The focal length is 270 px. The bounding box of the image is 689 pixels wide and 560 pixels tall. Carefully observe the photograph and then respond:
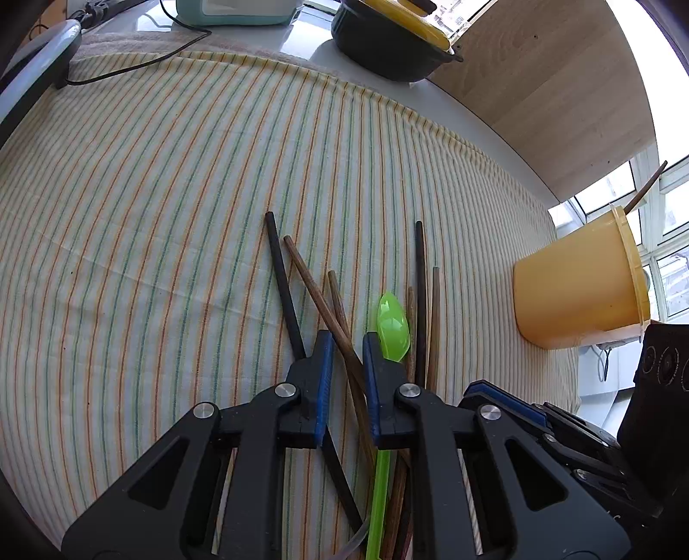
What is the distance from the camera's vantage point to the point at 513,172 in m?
0.376

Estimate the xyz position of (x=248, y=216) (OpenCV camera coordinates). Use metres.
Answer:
(-0.051, -0.029, 0.130)

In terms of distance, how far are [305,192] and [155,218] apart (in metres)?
0.087

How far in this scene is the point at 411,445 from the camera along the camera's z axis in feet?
0.216

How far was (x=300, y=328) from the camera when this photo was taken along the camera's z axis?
12.7cm

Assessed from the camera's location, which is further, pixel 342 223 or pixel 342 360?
pixel 342 223

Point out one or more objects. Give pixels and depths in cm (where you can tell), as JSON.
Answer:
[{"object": "cloth", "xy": [172, 172], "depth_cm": 11.5}, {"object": "brown chopstick", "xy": [340, 340], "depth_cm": 12.7}, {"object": "yellow bucket", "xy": [577, 284]}, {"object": "green plastic spoon", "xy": [392, 321], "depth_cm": 14.2}]

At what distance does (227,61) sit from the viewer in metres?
0.153

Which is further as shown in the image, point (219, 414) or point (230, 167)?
point (230, 167)

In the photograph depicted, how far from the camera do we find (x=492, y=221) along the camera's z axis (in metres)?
0.253

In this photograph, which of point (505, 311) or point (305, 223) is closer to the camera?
point (305, 223)

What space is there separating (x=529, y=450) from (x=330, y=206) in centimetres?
15.2

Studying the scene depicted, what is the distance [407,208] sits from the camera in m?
0.189

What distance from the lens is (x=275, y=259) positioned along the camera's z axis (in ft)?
0.423

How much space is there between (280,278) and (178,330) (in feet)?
0.182

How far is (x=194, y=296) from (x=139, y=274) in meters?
0.030

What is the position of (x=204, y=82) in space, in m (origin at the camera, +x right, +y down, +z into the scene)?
(-0.104, -0.140, 0.138)

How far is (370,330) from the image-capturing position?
0.474 ft
